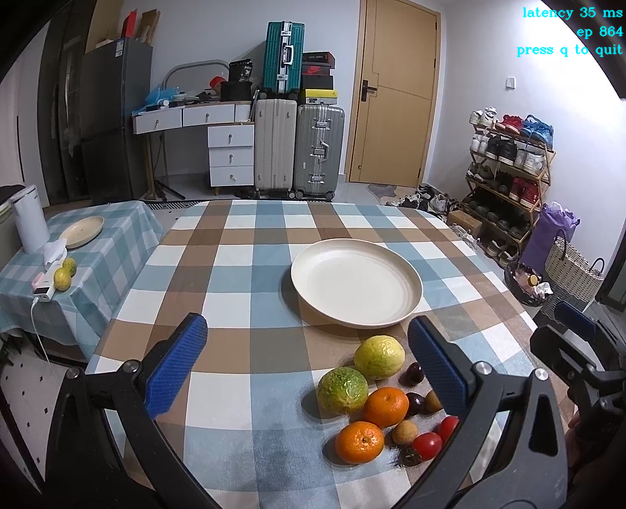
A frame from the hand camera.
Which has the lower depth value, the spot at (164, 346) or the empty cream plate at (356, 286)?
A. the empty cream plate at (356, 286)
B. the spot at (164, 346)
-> B.
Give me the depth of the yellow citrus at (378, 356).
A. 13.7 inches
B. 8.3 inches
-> B.
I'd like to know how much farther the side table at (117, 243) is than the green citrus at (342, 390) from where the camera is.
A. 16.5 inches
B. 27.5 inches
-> A.
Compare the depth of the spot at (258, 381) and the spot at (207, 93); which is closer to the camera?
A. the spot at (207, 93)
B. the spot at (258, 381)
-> B.
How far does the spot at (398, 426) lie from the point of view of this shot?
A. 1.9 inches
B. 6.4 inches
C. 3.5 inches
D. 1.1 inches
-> B.
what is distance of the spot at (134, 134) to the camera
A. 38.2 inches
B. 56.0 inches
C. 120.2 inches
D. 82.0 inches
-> B.
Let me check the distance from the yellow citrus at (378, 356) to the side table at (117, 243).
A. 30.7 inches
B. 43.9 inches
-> A.
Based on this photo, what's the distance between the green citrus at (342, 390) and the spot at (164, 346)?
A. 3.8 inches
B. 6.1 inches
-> B.
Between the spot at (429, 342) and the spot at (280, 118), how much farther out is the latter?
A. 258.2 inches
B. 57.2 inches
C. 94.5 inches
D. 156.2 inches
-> B.
